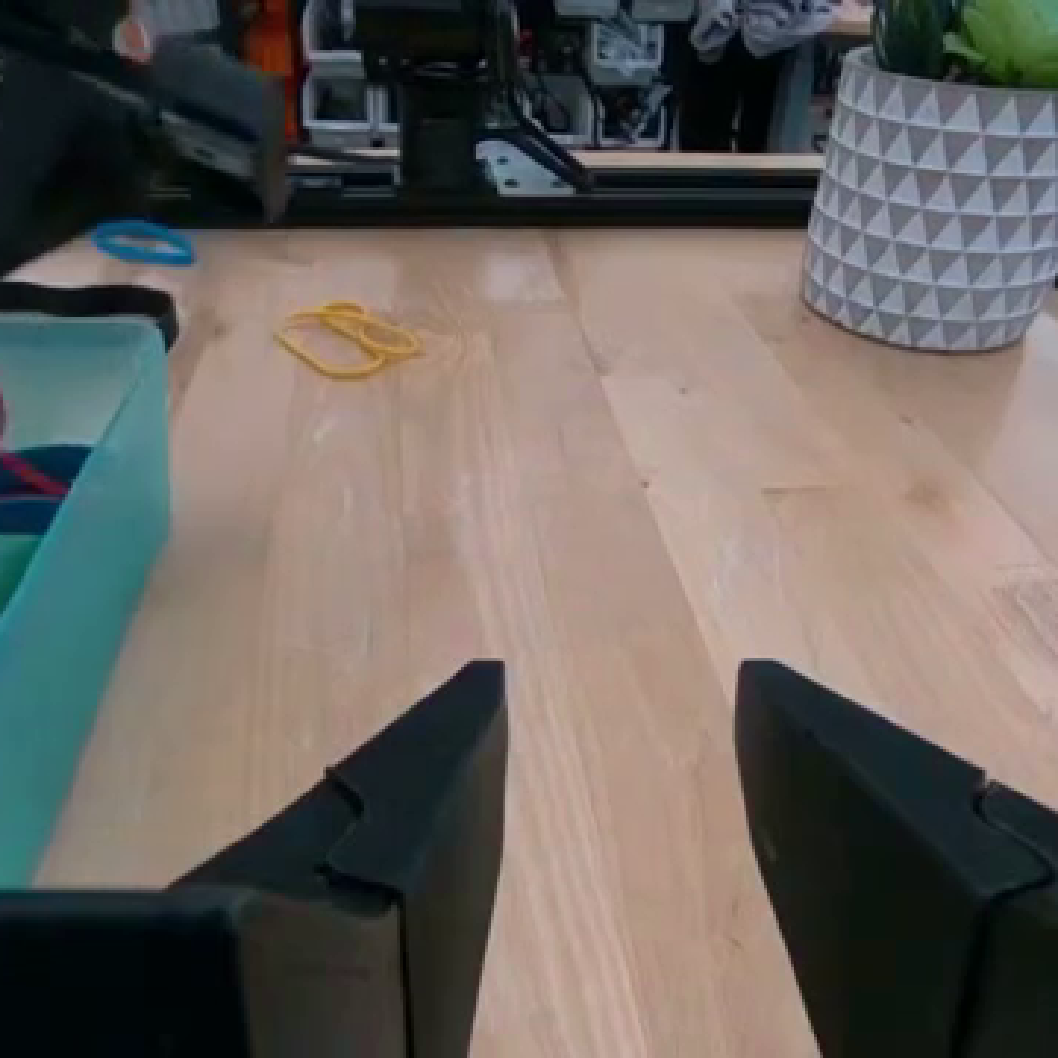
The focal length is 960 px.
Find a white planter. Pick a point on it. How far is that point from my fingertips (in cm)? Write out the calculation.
Where the fingertips would meet: at (617, 697), depth ≈ 10.9 cm
White planter: at (962, 160), depth ≈ 43.2 cm
Forward = object depth − fingertip depth = 43.2 − 10.9 = 32.3 cm
Right of the fingertips ≈ 18.9 cm
Down from the fingertips ≈ -18.9 cm
Total distance = √(forward² + right² + down²) = √(32.3² + 18.9² + (-18.9)²) = 41.9 cm
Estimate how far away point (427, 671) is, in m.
0.289
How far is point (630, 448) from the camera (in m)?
0.400
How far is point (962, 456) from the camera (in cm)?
40.3
